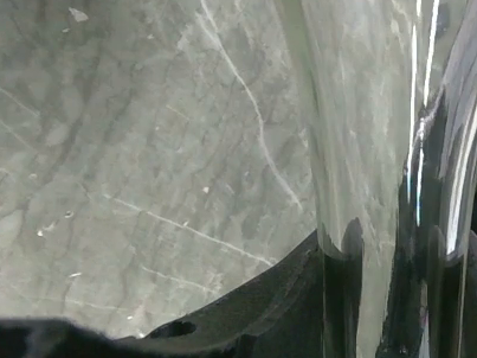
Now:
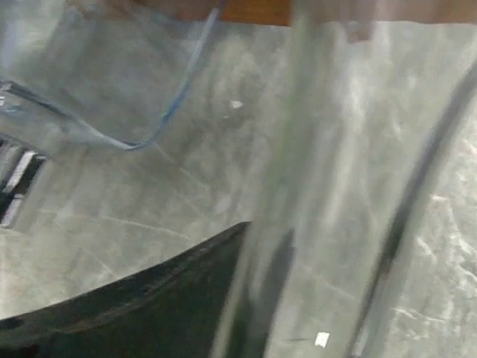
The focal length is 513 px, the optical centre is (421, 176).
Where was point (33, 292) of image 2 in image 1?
out of view
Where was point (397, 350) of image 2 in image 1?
hidden
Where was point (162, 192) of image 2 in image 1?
out of view
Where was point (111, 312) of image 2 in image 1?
on the gripper
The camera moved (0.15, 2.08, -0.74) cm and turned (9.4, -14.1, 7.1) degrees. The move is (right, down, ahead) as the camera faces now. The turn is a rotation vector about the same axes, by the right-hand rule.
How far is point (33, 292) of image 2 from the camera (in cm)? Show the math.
Match in image 1: out of view, so can't triangulate
Depth ~ 18.9 cm
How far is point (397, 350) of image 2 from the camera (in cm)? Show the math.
Match in image 1: hidden, so can't triangulate
Depth ~ 26.6 cm
